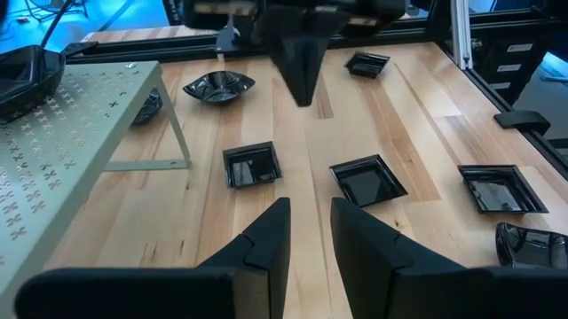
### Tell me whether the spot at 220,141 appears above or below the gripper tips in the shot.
above

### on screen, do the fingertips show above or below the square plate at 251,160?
below

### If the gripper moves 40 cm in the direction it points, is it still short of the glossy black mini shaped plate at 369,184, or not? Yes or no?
no

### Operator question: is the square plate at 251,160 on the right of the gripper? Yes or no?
no

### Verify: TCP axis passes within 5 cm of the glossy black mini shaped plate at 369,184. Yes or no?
no

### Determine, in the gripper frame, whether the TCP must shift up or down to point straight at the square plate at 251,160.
down

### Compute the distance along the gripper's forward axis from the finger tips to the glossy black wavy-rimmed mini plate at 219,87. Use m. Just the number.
0.367

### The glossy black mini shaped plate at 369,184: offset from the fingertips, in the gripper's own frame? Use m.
0.081 right, then 0.075 down, then 0.191 forward

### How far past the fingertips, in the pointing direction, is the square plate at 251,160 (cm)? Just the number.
23.3

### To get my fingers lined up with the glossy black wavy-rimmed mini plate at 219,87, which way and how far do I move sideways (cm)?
11.6 left

